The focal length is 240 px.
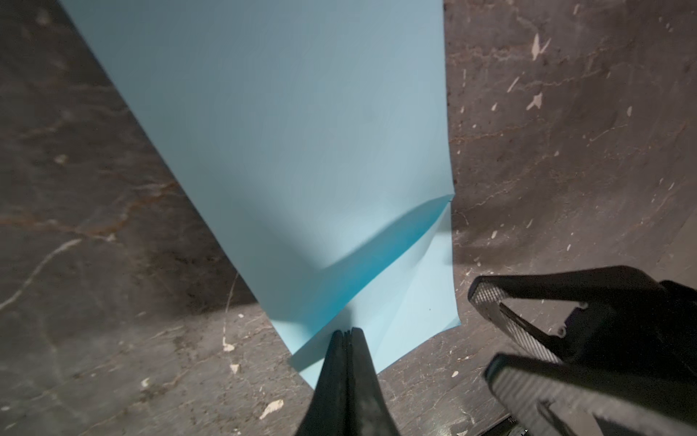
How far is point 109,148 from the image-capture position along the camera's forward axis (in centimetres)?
6.1

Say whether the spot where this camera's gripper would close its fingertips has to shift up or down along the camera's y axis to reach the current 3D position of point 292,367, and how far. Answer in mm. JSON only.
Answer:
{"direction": "down", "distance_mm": 23}

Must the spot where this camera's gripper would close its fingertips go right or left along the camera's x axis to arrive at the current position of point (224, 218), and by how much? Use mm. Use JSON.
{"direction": "left", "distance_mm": 40}

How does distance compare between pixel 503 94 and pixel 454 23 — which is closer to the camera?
pixel 454 23

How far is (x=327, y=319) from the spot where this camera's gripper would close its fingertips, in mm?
24

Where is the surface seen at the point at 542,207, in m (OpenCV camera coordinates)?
(0.133, 0.001, 0.167)

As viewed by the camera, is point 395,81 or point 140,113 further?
point 395,81

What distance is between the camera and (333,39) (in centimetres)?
7.4

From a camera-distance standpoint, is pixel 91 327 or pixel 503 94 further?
pixel 503 94

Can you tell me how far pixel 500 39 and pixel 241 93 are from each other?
104mm

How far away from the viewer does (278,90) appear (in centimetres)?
7.3

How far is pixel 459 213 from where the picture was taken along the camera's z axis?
13.1 centimetres

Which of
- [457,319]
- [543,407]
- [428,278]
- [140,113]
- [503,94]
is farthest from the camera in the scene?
[457,319]

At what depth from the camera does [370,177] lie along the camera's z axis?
9.7cm

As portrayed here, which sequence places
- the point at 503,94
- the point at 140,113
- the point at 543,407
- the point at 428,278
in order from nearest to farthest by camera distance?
the point at 140,113
the point at 543,407
the point at 503,94
the point at 428,278

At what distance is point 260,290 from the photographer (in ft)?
0.312

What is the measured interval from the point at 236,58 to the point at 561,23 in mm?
142

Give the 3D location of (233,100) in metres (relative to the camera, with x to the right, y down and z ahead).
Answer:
(-0.032, -0.028, 0.069)

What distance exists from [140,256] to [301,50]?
7.5 cm

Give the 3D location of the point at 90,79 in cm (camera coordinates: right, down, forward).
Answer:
(-5.9, -2.7, 5.6)

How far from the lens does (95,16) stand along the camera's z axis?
0.173ft

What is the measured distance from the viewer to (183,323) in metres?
0.087

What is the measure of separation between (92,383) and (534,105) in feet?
0.698

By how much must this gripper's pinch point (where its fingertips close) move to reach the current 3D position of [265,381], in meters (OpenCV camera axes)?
(-0.038, 0.027, 0.021)

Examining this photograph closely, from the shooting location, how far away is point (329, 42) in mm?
74

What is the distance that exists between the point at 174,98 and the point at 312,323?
0.315 ft

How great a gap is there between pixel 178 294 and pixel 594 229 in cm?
31.9
